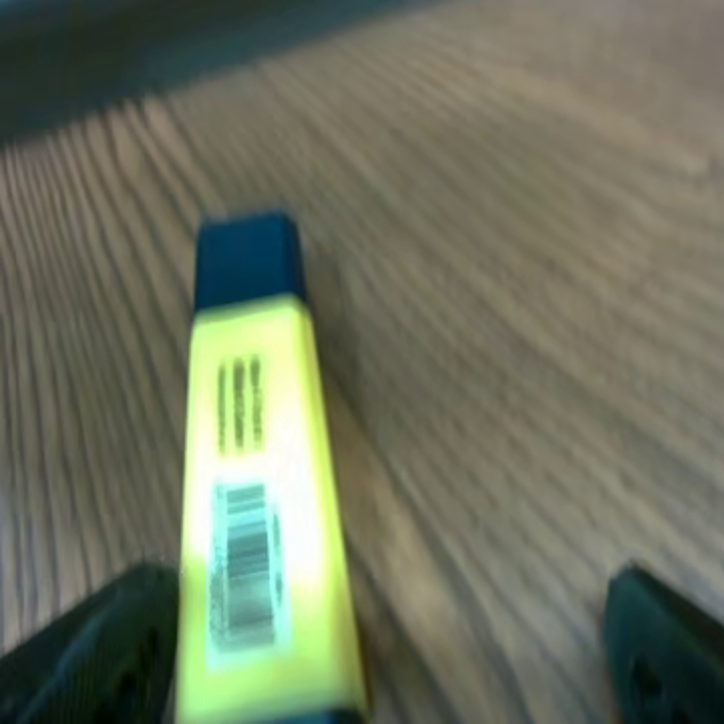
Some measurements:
[request] Suppose a sound pulse were emitted from the camera. Which would it hit sooner, the black barcode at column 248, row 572 or the dark cap at column 248, row 248?
[reply] The black barcode.
[request] A curtain is raised over the photo from its bottom edge. Which of the black barcode or the dark cap at column 248, row 248 gets covered first?
[reply] The black barcode.
[request] Moving at the same steady speed straight from the camera, which could the gripper reach last, the dark cap at column 248, row 248 or the black barcode?
[reply] The dark cap.
[request] Which side edge, left or right, would the black barcode leave the frame through if it took the shortest horizontal path out?
[reply] Left.
[request] Pushing the black barcode from its right side in the image, would it travel toward the edge or the middle of the photo?
[reply] The edge.
